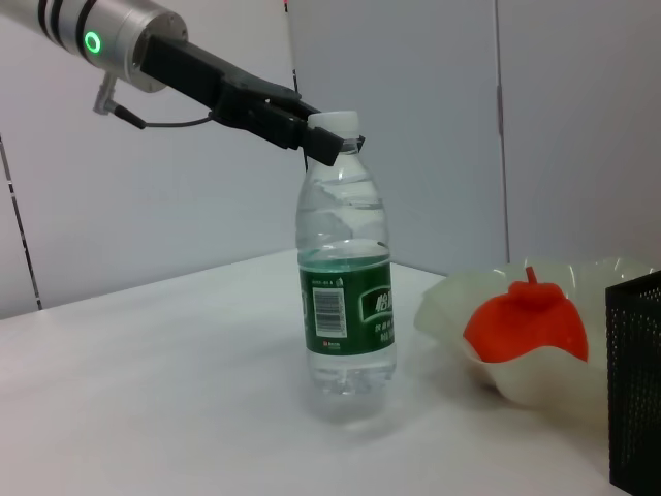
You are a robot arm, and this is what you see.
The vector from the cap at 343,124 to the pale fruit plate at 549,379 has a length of 8.0 inches.
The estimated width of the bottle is 2.3 inches.
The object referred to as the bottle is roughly 7.3 inches long.
